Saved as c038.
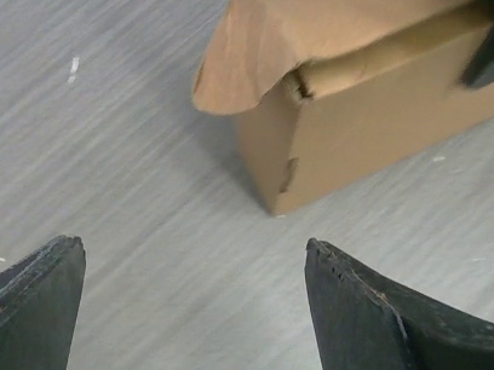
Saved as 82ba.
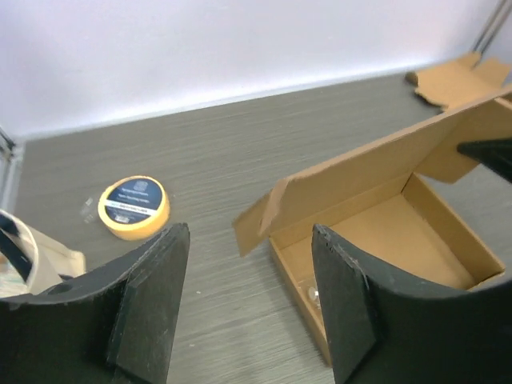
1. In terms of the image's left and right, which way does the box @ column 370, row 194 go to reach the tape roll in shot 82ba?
left
